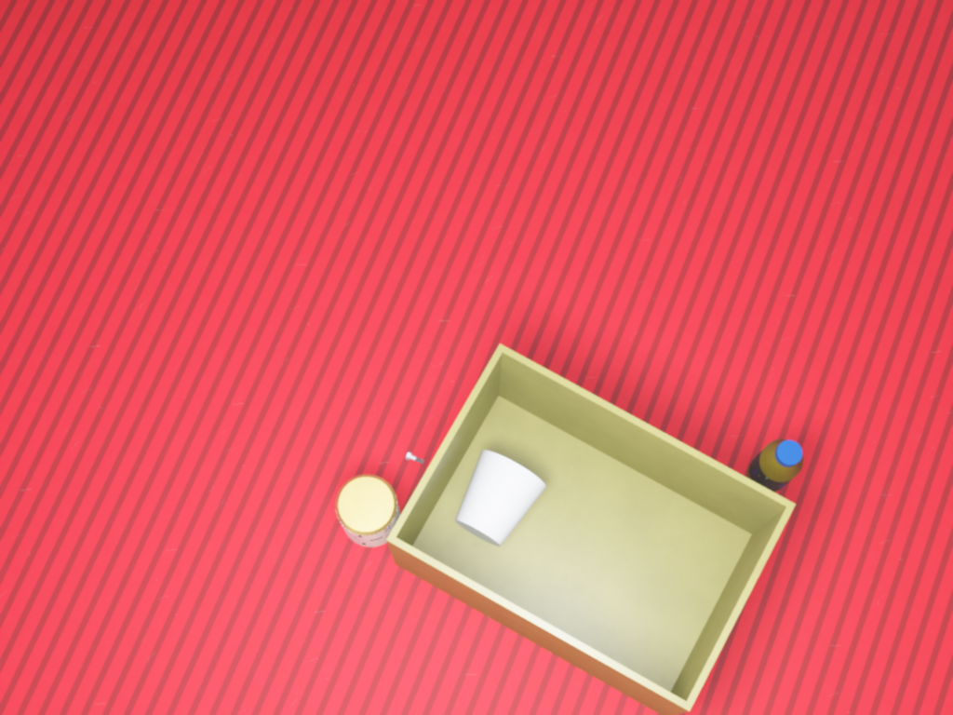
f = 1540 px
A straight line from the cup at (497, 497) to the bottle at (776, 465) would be 34 cm long.
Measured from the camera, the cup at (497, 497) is 186 cm away.
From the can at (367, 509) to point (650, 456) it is 35 cm.
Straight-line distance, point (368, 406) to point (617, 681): 47 cm.
